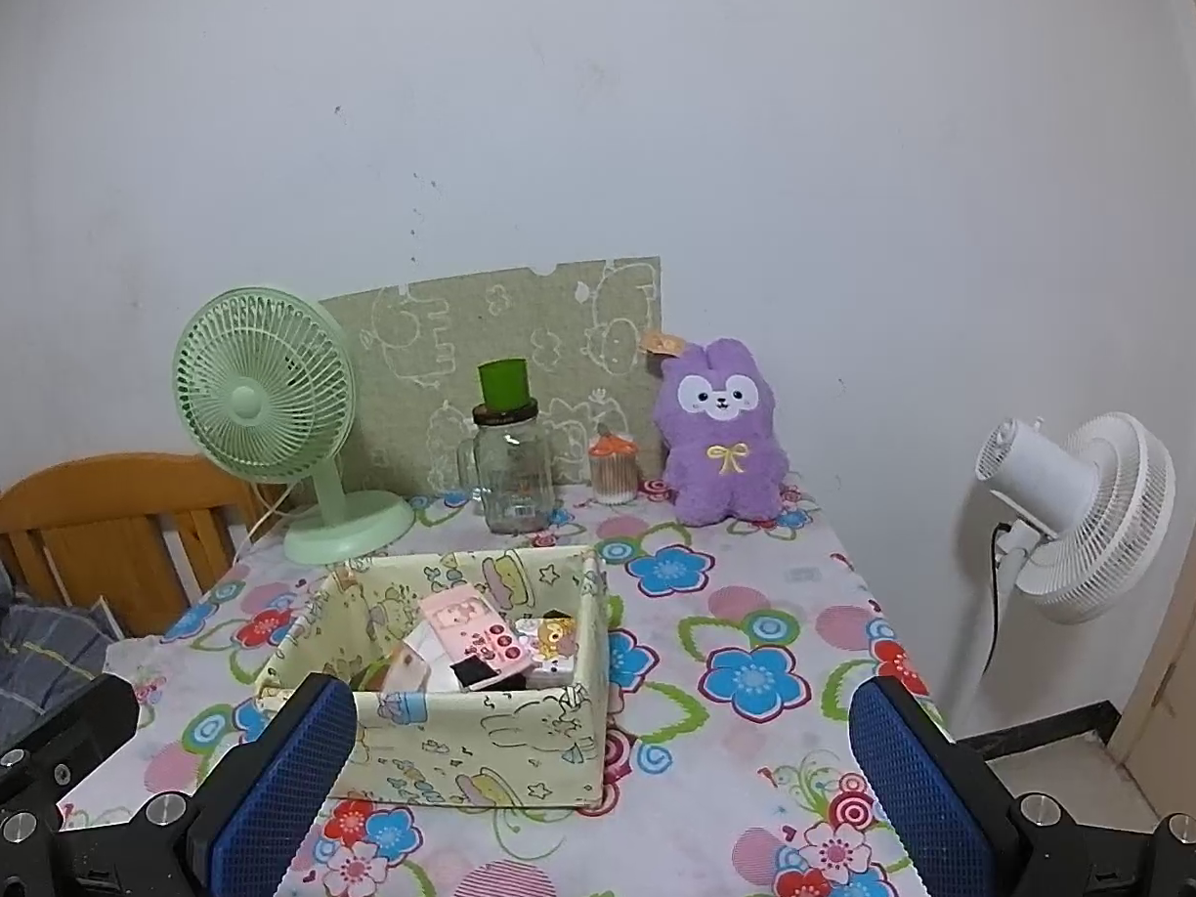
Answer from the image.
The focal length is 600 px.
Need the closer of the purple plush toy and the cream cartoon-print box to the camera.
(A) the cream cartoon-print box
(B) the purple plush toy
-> A
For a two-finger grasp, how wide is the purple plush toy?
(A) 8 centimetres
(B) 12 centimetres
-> B
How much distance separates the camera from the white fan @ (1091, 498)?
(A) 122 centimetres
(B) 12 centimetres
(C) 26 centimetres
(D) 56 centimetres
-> D
